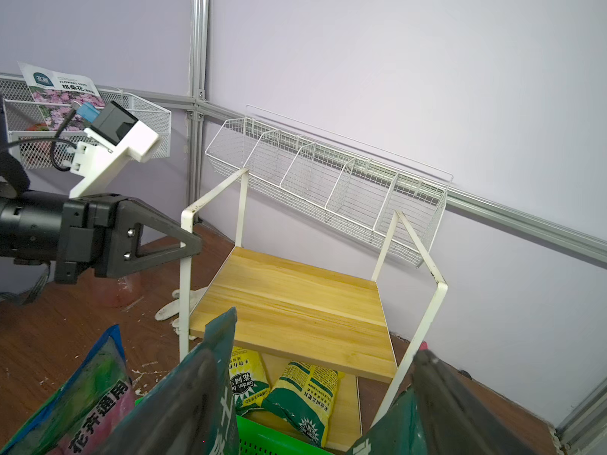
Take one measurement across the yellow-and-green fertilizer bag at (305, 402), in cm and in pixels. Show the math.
True span ≈ 11.1 cm
Edge pixels: (269, 393), (332, 409)
Apparent span = √((332 - 269)² + (409 - 393)²) = 65 px
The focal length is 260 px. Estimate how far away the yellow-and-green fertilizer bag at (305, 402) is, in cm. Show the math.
Depth = focal length · true span / apparent span = 260 · 11.1 / 65 = 44.4 cm
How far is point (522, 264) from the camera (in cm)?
53.5
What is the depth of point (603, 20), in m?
0.399
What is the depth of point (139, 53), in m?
0.615
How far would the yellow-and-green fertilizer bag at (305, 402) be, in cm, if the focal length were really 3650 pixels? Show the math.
Depth = focal length · true span / apparent span = 3650 · 11.1 / 65 = 623.3 cm
